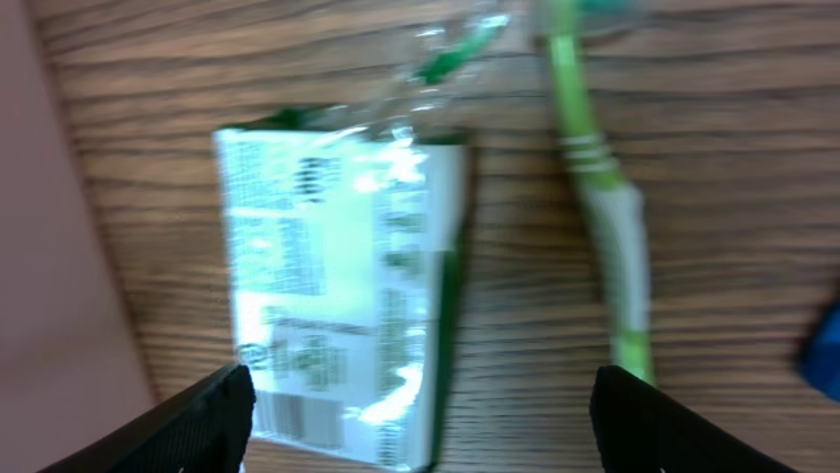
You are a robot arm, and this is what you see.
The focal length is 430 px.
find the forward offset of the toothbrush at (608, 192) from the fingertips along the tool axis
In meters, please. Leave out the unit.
0.023
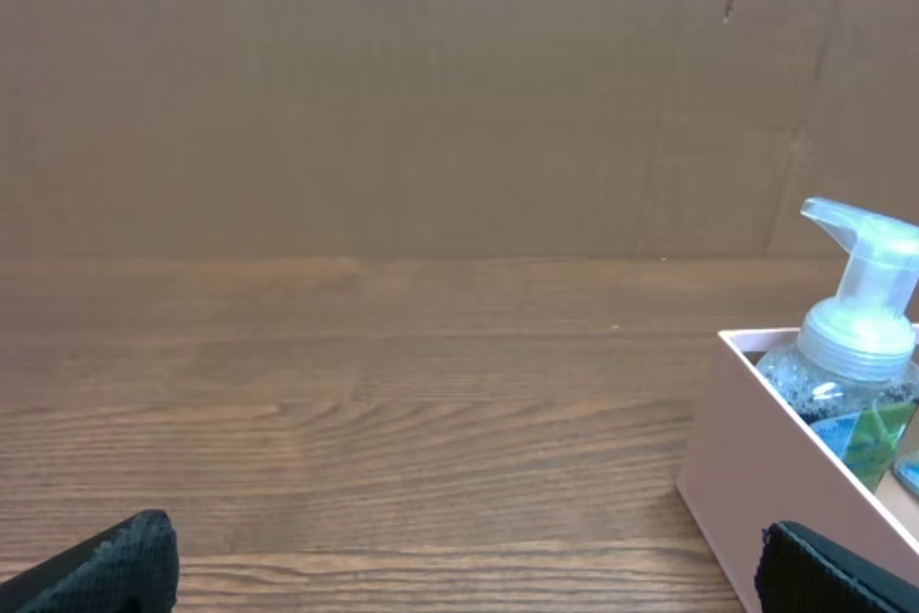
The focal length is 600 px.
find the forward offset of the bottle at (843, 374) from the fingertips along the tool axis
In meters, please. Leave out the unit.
0.143
